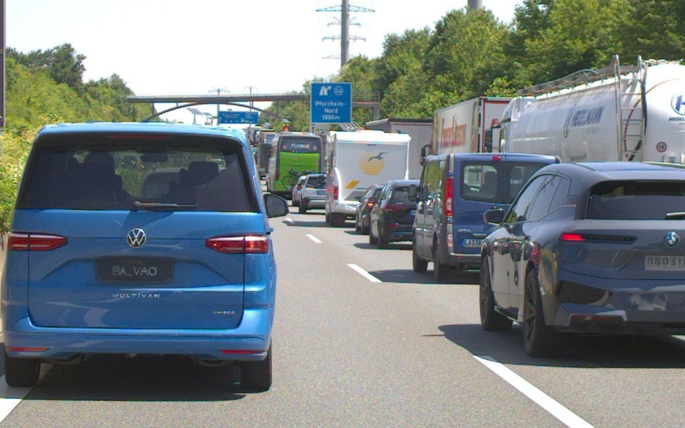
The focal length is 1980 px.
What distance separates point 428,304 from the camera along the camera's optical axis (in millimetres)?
24072

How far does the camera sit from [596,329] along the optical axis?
16.2 m

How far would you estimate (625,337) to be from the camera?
1664 centimetres

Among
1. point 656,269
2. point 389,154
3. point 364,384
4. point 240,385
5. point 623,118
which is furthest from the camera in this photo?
point 389,154

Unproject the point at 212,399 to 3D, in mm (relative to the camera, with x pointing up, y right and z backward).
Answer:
(-1250, -883, -13415)

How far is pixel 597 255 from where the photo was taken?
52.6 feet

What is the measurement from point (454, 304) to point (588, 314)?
8075mm

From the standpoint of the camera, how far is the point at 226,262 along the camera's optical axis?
1305 centimetres

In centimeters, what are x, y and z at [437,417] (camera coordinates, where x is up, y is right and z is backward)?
(-130, 61, -1276)

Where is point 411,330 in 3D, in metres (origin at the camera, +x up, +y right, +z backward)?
(-1.16, 0.69, -19.82)

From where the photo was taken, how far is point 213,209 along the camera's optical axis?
13028 millimetres

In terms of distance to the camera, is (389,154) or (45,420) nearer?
(45,420)

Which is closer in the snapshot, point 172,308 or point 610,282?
point 172,308

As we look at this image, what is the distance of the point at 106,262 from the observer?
13015mm

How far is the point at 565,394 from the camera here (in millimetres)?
14186

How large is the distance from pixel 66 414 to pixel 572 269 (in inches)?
204

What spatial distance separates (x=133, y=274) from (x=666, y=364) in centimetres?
544

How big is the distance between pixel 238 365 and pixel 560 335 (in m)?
3.96

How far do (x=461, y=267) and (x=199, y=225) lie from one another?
16.4 m

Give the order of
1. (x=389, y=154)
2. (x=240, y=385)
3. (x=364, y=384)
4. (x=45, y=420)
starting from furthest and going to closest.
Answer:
1. (x=389, y=154)
2. (x=364, y=384)
3. (x=240, y=385)
4. (x=45, y=420)

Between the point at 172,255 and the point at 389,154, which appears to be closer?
the point at 172,255

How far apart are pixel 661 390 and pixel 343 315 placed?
23.4 feet

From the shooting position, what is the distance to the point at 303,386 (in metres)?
14.4
